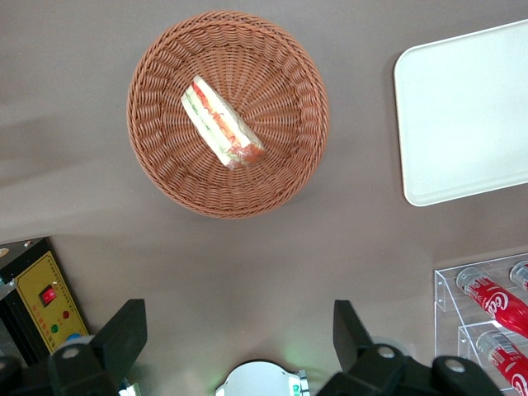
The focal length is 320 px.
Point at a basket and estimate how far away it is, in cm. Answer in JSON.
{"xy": [166, 165], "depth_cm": 50.9}
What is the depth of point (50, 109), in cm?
49.9
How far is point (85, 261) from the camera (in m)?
0.59
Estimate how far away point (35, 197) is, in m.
0.55
